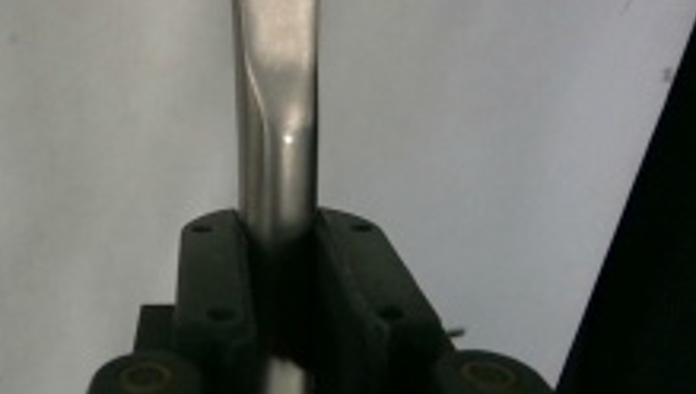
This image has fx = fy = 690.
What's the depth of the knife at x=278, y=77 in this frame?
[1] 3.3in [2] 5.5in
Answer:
[1] 3.3in
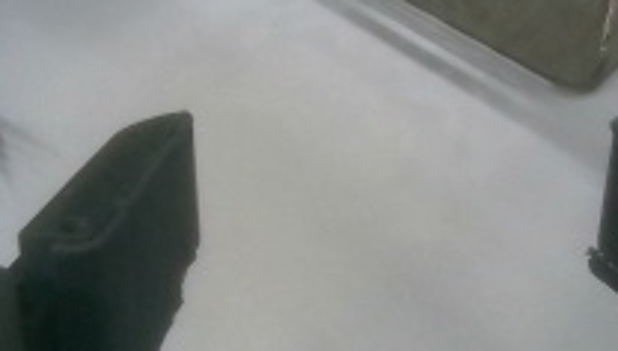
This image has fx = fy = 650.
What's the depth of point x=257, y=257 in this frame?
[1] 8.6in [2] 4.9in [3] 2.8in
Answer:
[1] 8.6in
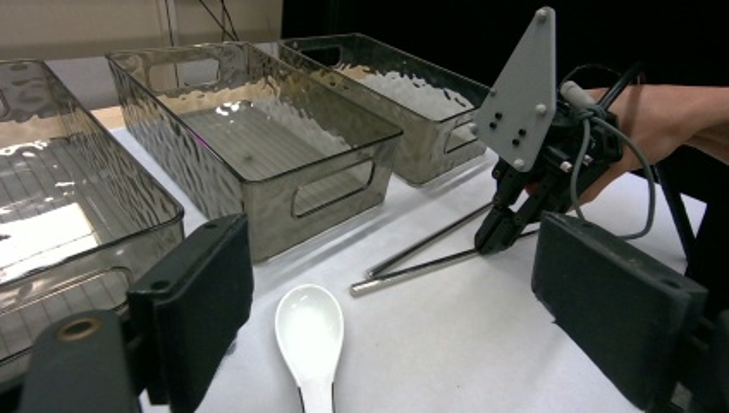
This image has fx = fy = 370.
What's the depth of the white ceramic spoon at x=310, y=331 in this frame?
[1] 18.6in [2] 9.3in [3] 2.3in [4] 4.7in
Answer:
[2] 9.3in
